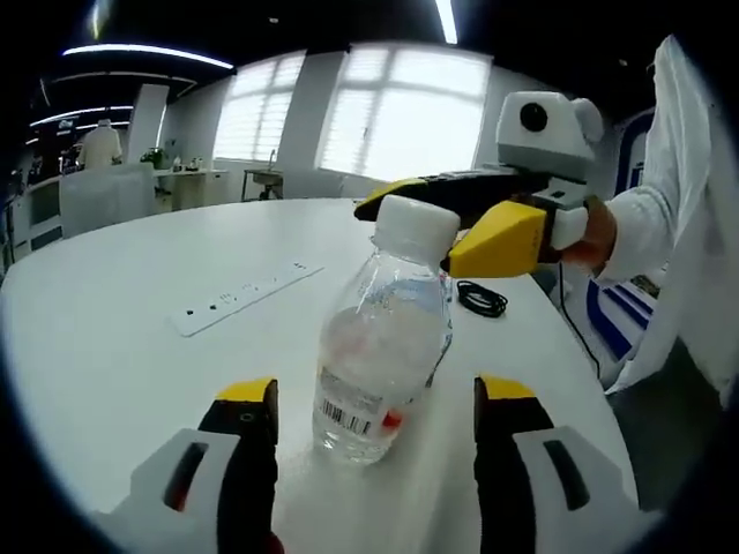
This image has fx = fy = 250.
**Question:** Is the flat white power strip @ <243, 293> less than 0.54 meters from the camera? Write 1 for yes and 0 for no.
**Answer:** 1

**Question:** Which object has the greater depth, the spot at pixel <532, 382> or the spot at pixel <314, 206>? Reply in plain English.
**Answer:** Looks like the spot at pixel <314, 206>.

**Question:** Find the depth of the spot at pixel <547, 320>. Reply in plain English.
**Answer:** Its depth is about 0.471 meters.

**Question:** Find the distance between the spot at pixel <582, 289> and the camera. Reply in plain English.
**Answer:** The camera is 1.679 meters from the spot at pixel <582, 289>.

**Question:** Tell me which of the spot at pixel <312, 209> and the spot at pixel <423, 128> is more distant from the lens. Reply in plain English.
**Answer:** That's the spot at pixel <423, 128>.

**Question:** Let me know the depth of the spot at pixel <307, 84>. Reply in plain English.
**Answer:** Approximately 2.360 meters.

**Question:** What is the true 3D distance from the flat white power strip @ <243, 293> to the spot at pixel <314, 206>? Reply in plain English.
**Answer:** My estimate is 0.879 meters.

